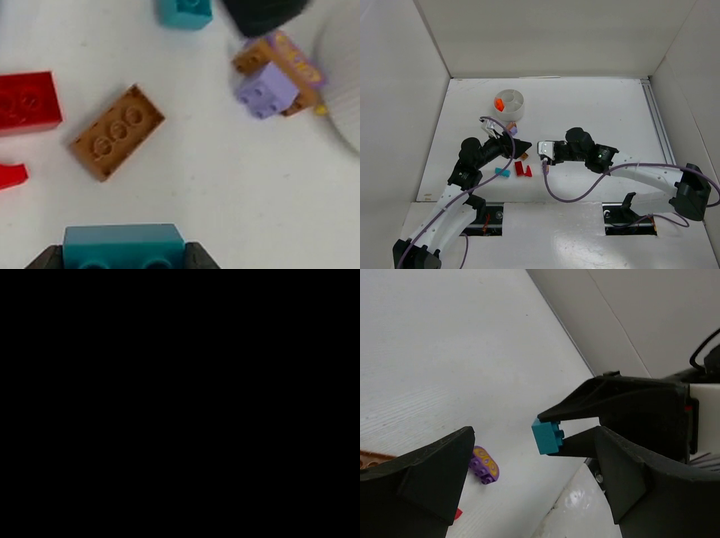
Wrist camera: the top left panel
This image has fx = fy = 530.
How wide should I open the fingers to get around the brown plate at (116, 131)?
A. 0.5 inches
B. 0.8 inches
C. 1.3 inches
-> C
